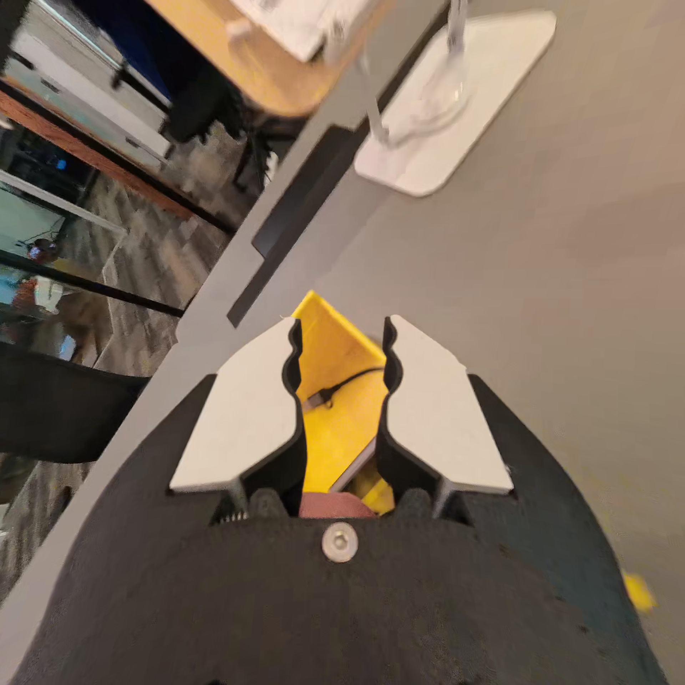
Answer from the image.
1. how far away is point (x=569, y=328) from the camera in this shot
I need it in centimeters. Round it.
24 cm
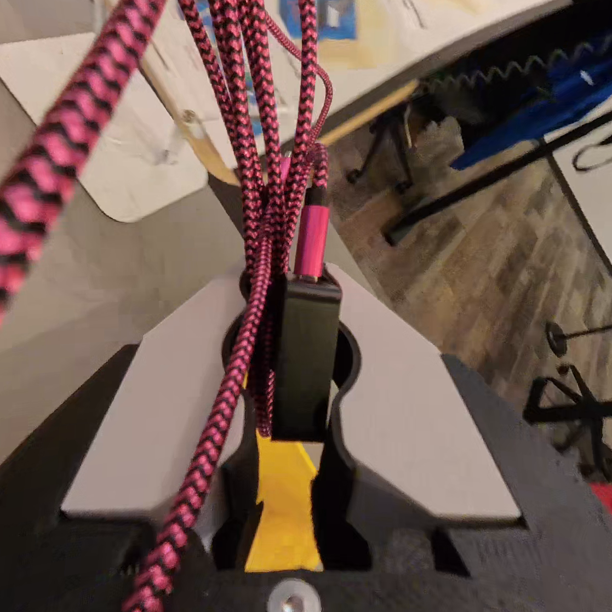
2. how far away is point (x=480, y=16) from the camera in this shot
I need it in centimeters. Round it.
42 cm
